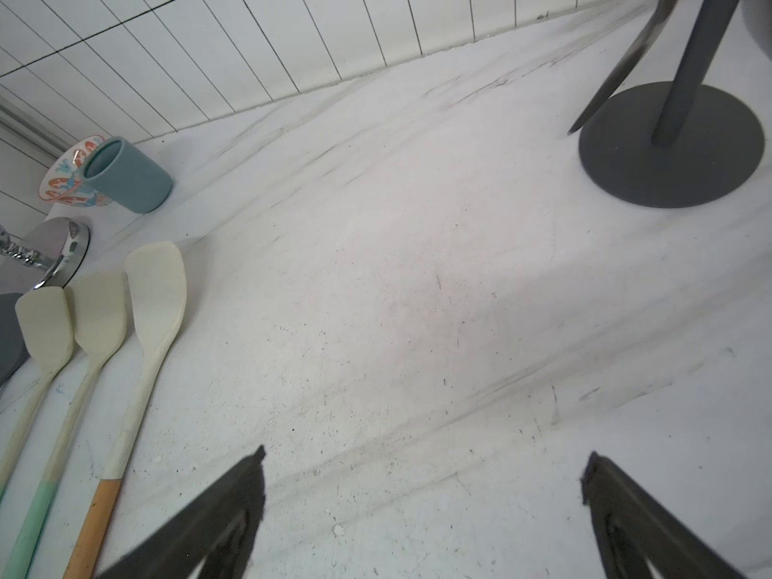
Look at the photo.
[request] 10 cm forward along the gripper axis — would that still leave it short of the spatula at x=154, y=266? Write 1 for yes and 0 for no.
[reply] 1
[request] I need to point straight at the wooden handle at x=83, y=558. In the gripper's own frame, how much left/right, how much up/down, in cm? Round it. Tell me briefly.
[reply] Move 29 cm to the left and 23 cm down.
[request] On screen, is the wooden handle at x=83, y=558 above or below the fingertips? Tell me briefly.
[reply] The wooden handle at x=83, y=558 appears below the fingertips in the picture.
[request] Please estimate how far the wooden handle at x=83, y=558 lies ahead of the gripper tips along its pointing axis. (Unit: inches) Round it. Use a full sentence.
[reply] The wooden handle at x=83, y=558 lies ahead of the gripper tips, along the gripper axis, by 3 in.
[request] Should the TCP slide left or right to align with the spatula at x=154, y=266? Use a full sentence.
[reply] To reach the spatula at x=154, y=266, the hand has to go left.
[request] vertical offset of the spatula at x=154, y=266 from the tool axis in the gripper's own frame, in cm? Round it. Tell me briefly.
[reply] Move the gripper 5 cm down.
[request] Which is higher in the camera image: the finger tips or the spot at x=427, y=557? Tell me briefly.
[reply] In the camera image, the finger tips appear higher than the spot at x=427, y=557.
